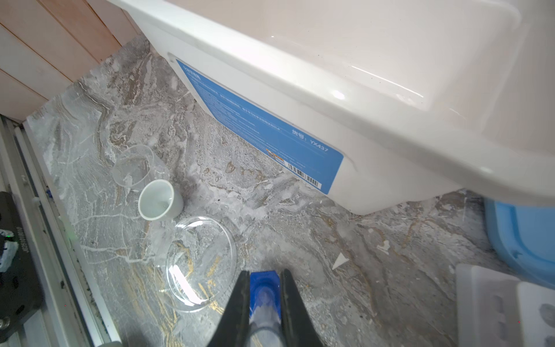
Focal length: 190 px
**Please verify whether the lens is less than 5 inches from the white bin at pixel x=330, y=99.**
yes

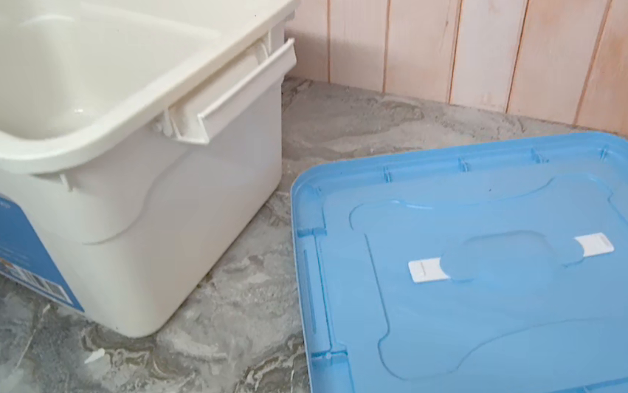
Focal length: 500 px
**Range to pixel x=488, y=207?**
16.6 inches

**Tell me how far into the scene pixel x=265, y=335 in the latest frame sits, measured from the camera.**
14.1 inches

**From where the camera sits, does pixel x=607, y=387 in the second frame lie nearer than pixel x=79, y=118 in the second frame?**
yes

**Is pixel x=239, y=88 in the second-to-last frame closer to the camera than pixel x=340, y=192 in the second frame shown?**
yes

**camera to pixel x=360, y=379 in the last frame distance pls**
12.7 inches

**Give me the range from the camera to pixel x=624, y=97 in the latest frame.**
18.7 inches

